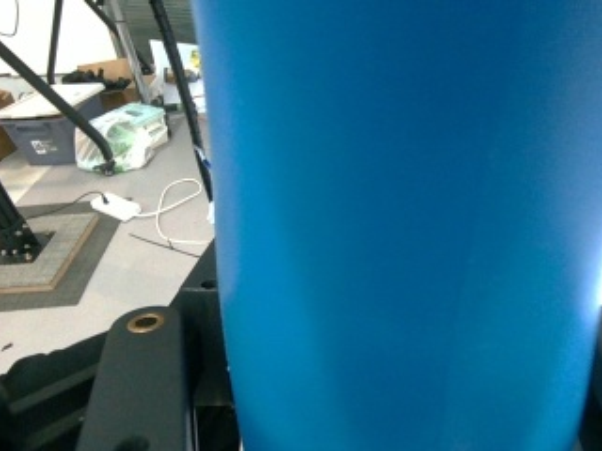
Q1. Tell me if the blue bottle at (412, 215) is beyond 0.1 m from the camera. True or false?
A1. false

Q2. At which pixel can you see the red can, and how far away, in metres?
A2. not in the image

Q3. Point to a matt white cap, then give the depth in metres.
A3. no matt white cap in this image

